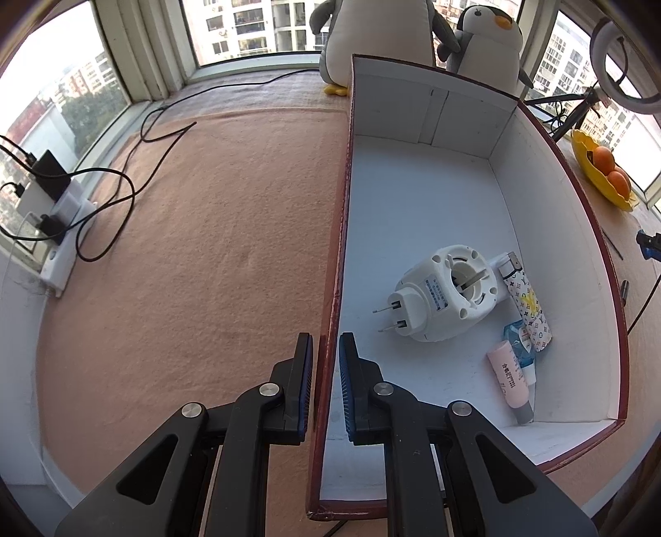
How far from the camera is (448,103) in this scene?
0.199m

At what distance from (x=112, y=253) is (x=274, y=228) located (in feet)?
0.619

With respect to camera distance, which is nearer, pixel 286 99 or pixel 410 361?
pixel 410 361

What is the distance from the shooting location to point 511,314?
175 millimetres

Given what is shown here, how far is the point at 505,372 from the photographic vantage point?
0.141 m

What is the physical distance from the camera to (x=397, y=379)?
15.9cm

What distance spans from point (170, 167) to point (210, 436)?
303mm

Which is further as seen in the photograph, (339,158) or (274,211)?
(339,158)

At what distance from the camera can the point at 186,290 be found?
0.610ft

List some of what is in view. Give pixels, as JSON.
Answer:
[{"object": "box", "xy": [558, 174]}]

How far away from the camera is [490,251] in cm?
19.9

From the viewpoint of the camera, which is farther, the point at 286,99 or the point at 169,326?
the point at 286,99

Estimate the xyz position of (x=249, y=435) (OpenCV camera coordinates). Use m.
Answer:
(-0.021, 0.044, 0.057)

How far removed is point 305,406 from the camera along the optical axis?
7.2cm

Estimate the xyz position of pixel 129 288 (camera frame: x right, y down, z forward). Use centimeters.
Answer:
(-18.4, 1.3, 18.6)

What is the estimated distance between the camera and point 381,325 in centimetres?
17.5

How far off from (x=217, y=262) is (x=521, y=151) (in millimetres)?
315

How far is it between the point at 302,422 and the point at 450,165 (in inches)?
11.28
